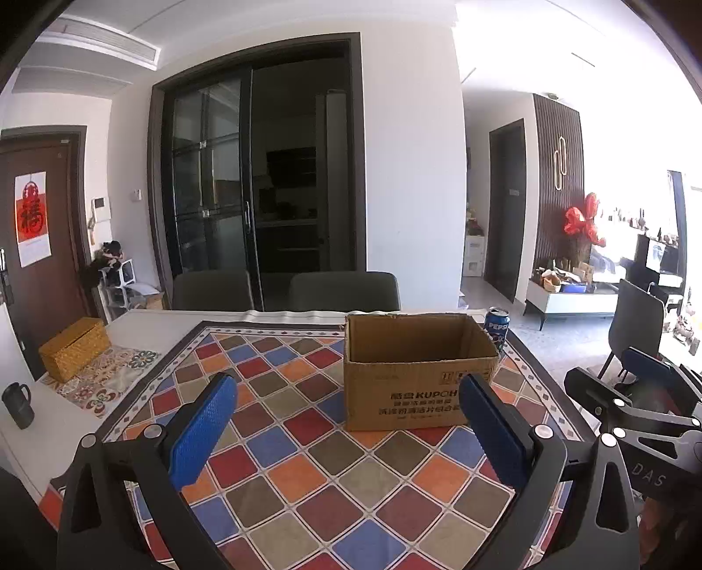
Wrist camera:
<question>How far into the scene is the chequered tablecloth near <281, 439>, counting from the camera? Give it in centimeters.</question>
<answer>Approx. 39.5cm</answer>
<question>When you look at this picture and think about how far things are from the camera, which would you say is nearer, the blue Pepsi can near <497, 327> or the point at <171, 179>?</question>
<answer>The blue Pepsi can near <497, 327></answer>
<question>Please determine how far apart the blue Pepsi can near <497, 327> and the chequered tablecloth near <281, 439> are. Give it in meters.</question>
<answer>Approx. 0.514m</answer>
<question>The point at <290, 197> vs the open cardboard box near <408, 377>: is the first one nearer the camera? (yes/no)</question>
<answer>No</answer>
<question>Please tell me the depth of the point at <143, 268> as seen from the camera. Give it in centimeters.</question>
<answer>Approx. 166.3cm</answer>
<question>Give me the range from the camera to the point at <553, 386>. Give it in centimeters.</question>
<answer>Approx. 44.4cm</answer>
